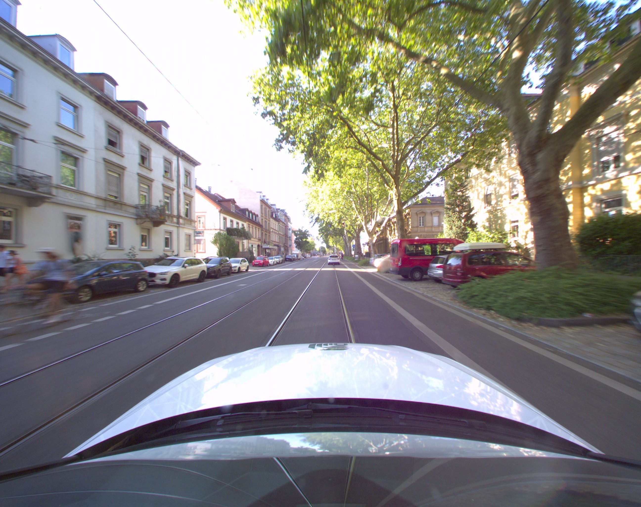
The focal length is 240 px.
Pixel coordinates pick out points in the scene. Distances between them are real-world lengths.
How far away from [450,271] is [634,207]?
495 inches

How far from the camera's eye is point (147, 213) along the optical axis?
19.1 metres

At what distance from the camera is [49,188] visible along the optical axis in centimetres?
1244

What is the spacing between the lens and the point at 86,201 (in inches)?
599

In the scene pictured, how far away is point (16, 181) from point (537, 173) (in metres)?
21.9

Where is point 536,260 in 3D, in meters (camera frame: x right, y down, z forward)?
(6.31, 0.24, 7.15)

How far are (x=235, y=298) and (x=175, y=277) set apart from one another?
673cm

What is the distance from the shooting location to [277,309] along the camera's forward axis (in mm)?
6827

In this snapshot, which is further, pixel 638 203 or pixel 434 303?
pixel 638 203

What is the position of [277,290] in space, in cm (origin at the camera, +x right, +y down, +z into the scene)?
(-208, 165, 1050)

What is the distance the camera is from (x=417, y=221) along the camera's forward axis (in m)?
46.1

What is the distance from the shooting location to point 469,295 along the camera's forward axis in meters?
7.47

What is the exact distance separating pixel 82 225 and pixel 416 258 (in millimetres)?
20502

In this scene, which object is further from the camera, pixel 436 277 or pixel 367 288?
pixel 436 277

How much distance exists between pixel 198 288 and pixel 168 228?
14348mm

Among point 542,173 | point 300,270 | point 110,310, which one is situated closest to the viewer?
point 542,173

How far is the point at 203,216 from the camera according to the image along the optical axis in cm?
3400

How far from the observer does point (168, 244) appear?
76.8 feet

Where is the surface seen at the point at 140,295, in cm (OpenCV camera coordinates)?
(-798, 187, 1038)

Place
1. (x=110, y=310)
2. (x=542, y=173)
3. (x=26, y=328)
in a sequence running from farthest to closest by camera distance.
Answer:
(x=110, y=310), (x=542, y=173), (x=26, y=328)

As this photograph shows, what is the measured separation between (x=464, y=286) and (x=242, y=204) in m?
55.0

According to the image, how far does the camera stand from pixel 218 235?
3358 cm

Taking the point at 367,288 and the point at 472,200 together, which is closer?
the point at 367,288
